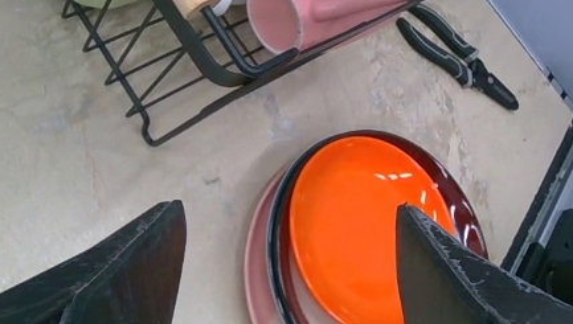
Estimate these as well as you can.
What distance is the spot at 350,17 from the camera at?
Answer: about 0.389m
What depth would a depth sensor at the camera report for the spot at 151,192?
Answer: about 0.404m
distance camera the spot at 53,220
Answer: about 0.368m
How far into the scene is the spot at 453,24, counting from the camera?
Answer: about 0.623m
